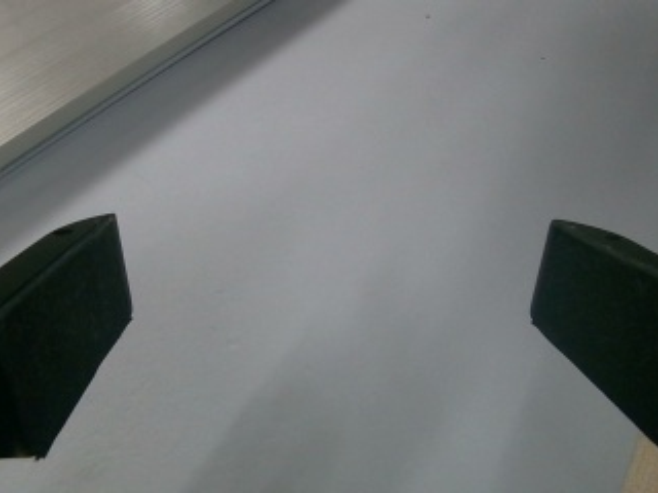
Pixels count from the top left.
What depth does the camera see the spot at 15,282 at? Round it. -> approx. 7 cm
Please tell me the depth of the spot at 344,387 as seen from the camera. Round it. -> approx. 15 cm
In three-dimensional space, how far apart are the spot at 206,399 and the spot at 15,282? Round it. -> approx. 9 cm
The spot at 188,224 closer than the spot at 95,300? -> no
